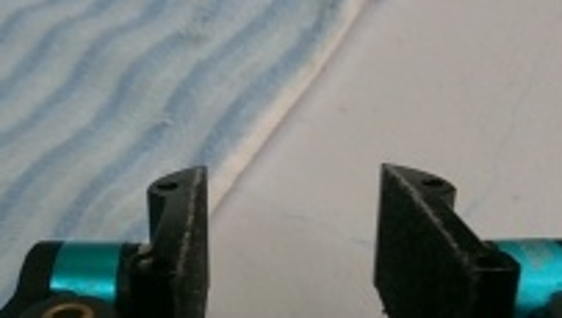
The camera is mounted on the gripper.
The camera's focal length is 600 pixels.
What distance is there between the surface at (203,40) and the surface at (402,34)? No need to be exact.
7 centimeters

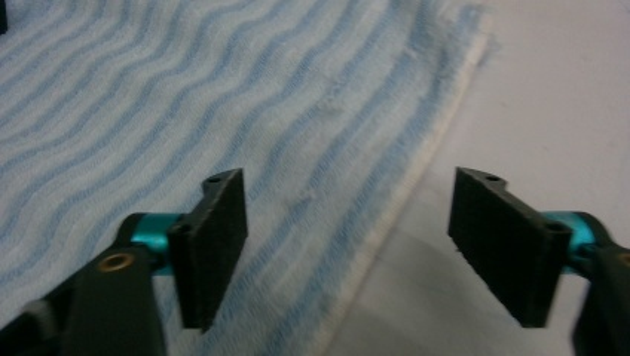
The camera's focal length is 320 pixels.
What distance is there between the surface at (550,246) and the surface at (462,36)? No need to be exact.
12 centimeters

